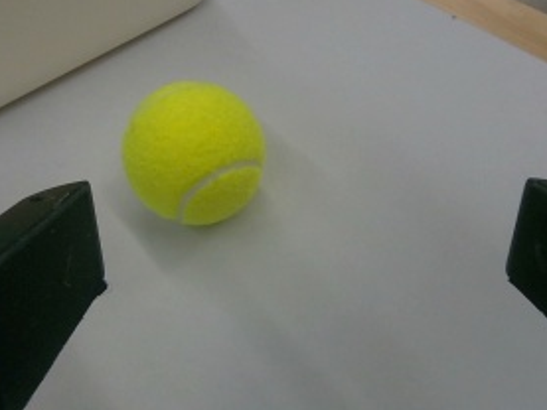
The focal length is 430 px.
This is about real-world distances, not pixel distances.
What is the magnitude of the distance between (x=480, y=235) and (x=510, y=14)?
0.26 metres

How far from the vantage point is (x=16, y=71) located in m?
0.25

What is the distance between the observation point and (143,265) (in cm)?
20.8

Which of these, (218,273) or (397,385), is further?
(218,273)

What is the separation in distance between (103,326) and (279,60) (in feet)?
0.68

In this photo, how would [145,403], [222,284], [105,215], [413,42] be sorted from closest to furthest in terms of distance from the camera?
[145,403] < [222,284] < [105,215] < [413,42]

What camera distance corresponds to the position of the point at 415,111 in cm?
27.4

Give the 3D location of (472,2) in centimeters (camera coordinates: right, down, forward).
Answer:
(18.0, -18.3, 38.5)

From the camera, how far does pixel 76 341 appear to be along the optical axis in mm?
186

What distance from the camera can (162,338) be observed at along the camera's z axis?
0.619ft

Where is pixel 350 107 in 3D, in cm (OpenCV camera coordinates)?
(4.9, -6.2, 27.4)

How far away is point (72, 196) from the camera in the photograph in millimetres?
82

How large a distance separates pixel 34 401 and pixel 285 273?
118 millimetres

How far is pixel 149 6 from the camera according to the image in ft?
0.95

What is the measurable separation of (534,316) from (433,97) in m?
0.15

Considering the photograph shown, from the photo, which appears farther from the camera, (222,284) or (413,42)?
(413,42)

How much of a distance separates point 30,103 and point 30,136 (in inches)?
1.16

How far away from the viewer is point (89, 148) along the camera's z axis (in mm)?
250

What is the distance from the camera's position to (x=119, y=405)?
173 mm

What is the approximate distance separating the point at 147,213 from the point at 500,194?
0.633 feet

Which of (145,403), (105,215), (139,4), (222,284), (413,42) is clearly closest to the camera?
(145,403)

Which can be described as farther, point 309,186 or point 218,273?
point 309,186

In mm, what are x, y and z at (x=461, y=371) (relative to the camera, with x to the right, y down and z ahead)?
(80, 71, 183)
